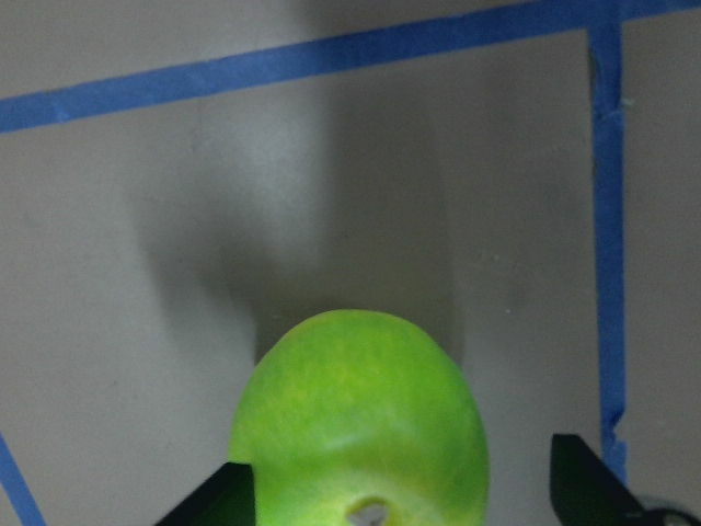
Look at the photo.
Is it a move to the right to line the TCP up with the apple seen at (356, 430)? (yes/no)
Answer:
no
